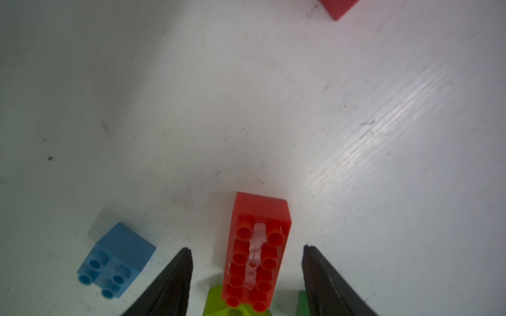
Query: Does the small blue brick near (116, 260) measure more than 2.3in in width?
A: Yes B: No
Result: B: No
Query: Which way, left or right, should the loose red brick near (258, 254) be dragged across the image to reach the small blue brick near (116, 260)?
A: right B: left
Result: B: left
